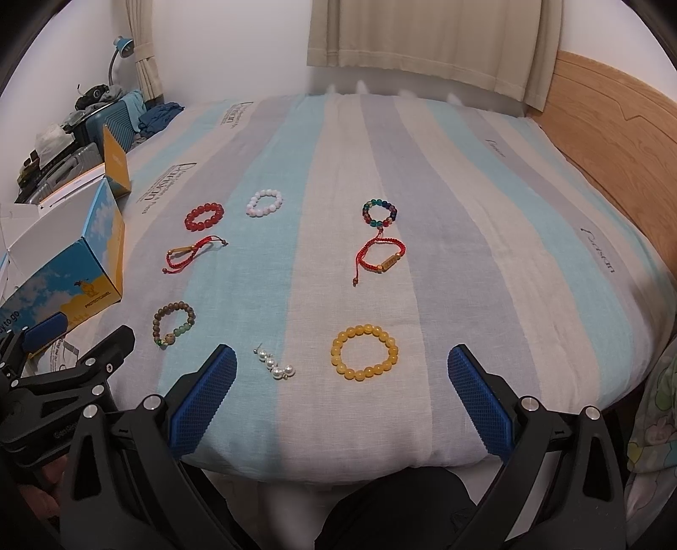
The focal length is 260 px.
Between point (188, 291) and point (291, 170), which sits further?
point (291, 170)

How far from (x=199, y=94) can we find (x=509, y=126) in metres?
1.568

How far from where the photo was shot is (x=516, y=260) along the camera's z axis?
1.171 ft

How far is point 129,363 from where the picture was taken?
0.221 m

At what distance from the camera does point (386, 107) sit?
2.996ft

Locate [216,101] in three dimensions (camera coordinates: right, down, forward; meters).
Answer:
(-0.646, -0.876, 0.975)

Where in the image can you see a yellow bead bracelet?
(364, 356)

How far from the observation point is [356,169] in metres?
0.535

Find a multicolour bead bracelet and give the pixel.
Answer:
(379, 213)

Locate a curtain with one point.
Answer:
[423, 38]

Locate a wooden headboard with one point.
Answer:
[613,126]

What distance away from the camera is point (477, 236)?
0.389 meters

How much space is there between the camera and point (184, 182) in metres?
0.503

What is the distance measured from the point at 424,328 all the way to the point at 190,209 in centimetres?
44.9

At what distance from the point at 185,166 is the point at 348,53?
81.9cm

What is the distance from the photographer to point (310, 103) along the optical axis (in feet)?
3.055

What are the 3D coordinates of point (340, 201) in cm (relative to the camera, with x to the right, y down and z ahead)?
(-0.9, -12.7, 43.7)

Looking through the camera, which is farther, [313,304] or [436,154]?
[436,154]

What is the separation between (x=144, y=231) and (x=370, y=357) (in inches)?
17.81

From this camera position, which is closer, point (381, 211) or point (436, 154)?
point (381, 211)

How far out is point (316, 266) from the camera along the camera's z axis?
0.333 m
